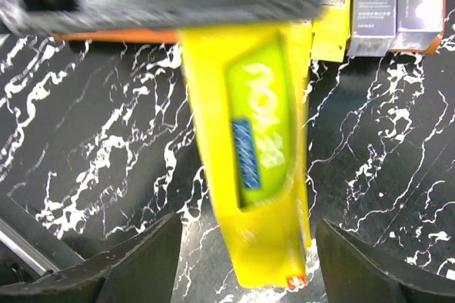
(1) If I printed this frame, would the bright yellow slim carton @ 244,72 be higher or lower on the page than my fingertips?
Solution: higher
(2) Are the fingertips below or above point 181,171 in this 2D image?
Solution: below
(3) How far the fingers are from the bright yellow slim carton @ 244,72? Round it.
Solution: approximately 0.07 meters
